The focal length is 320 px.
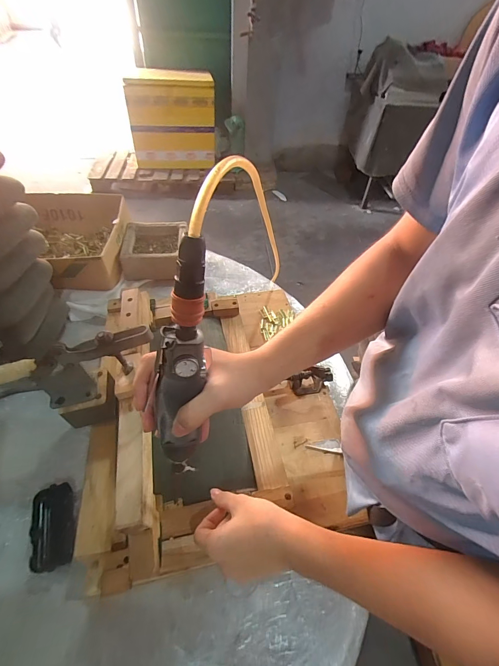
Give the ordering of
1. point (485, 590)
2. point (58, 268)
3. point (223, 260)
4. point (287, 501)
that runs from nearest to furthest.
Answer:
point (485, 590)
point (287, 501)
point (58, 268)
point (223, 260)

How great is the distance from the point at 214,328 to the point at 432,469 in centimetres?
50.1

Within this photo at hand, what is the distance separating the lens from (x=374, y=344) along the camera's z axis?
450 mm

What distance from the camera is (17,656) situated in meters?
0.391

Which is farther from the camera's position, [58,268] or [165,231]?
[165,231]

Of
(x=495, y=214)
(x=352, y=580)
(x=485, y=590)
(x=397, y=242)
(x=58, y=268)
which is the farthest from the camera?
(x=58, y=268)

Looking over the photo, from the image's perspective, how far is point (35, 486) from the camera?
51.4 cm

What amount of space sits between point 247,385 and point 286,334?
7.5 centimetres

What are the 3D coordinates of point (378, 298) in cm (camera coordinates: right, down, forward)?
(14.6, -3.9, 36.4)

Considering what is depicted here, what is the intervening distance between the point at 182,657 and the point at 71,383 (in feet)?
1.259

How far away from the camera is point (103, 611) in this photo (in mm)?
420

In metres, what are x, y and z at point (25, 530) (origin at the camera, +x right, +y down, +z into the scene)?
(-0.327, 0.288, 0.471)

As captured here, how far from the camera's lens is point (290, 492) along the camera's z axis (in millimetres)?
446

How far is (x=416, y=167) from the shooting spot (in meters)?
0.293

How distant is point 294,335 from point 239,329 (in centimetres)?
33.6

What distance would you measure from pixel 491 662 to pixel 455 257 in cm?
28.5

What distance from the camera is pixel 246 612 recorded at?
0.426 meters

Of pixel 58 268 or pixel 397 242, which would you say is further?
pixel 58 268

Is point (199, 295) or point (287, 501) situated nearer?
point (199, 295)

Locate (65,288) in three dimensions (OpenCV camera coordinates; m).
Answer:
(-0.458, -0.111, 0.805)

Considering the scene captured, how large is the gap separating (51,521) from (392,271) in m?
0.573

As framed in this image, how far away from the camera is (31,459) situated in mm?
541

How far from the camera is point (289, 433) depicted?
1.893 ft
